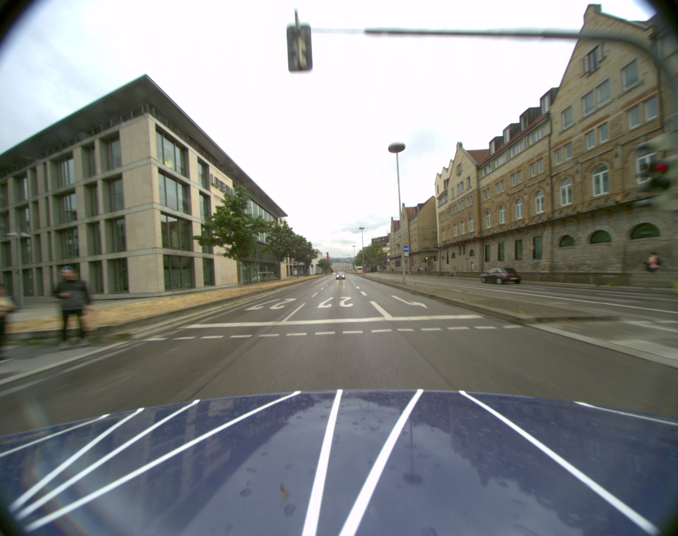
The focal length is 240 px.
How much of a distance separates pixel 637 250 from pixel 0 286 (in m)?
67.0

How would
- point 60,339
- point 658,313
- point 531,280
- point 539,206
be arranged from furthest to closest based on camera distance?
point 539,206 → point 531,280 → point 658,313 → point 60,339

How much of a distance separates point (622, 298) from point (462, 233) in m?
31.2

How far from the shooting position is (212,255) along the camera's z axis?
89.7ft

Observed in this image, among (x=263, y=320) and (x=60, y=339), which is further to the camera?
(x=263, y=320)

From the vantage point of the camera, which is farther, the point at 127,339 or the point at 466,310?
the point at 466,310

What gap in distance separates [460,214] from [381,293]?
31.4m

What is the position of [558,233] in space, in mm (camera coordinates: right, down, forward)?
(20701, -3525, 22593)

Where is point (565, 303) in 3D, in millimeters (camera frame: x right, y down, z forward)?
(9509, 1368, 10049)

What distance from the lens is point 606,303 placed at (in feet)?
31.7

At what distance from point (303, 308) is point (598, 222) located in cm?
2435

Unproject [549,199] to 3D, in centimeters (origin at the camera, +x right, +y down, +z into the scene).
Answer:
(2061, -701, 2343)

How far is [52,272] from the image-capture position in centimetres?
2553

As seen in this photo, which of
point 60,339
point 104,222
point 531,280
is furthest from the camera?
point 104,222

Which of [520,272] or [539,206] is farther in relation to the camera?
[539,206]

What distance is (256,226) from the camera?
2307 cm

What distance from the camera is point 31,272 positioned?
2883cm

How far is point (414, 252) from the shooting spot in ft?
214

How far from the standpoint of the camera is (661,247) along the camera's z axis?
602 inches

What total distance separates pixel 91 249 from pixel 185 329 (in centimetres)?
2453

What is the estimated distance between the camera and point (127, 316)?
814 cm

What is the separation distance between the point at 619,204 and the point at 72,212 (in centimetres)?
4803

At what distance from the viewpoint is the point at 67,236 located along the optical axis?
25.5 meters
